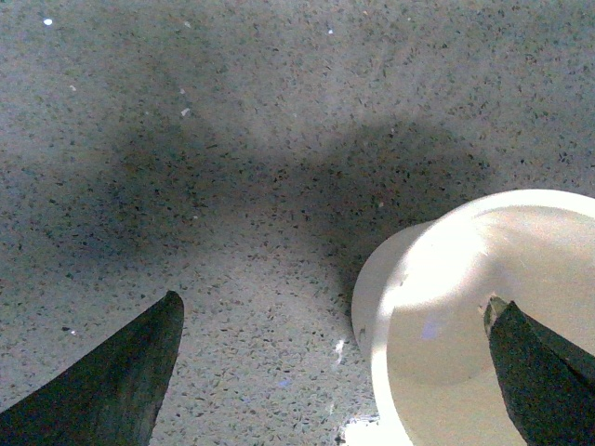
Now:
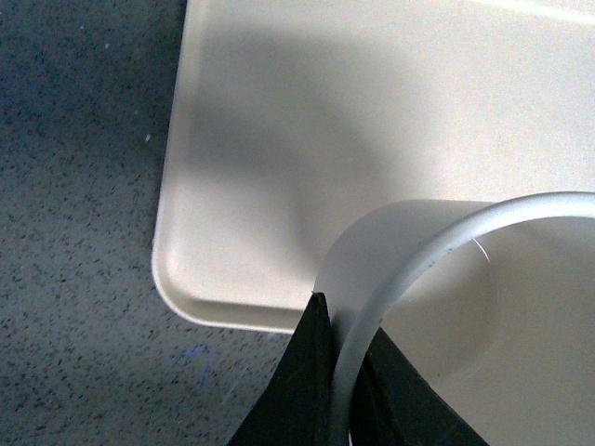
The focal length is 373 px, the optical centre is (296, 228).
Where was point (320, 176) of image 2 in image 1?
out of view
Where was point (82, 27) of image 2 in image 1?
out of view
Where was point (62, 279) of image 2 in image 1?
out of view
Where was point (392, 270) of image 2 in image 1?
moved
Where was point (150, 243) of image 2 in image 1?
out of view
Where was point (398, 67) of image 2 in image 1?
out of view
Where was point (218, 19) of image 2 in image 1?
out of view
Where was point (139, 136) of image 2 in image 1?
out of view
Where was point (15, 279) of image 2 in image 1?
out of view
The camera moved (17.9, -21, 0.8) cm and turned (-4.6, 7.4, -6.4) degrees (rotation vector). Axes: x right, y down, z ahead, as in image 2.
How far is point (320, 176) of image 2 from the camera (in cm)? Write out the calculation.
Same point in image 1: out of view, so can't triangulate
Depth ≈ 20.7 cm
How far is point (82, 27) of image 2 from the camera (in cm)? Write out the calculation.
Same point in image 1: out of view, so can't triangulate
Depth ≈ 19.7 cm
